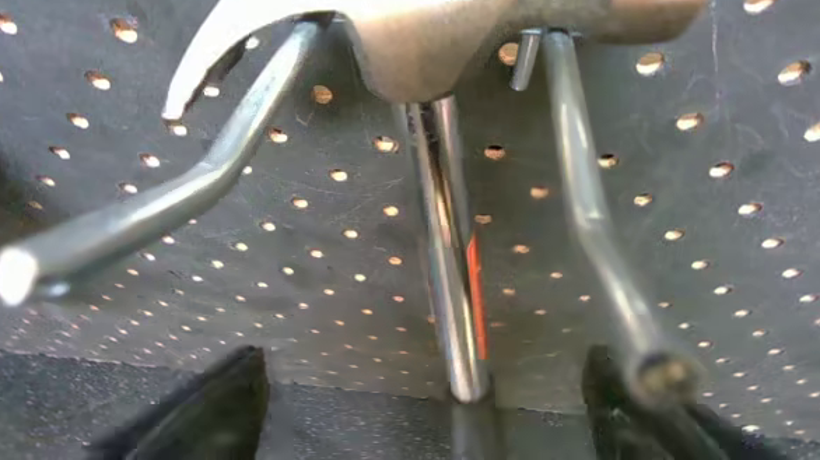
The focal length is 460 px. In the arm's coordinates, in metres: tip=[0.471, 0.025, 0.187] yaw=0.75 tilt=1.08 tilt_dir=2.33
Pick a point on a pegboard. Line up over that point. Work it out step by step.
Pegboard: at (731, 109)
Spot straight below the gripper: (433, 450)
Offset right in the picture ≈ 0.063 m
Offset up in the picture ≈ 0.043 m
Picture right, in the arm's axes = (cos(yaw), sin(yaw)) = (cos(0.75), sin(0.75)) = (0.732, 0.682)
Picture up, in the arm's axes = (-sin(yaw), cos(yaw)) = (-0.682, 0.732)
Move = offset right × picture right + offset up × picture up = 0.063 × (0.732, 0.682) + 0.043 × (-0.682, 0.732) = (0.017, 0.074) m
Target = tip + move = (0.471, 0.025) + (0.017, 0.074) = (0.488, 0.099) m
Distance to move = √(0.017² + 0.074²) = 0.076 m
Already lined up (within 0.02 m)? 0.076 ≥ 0.02, so no
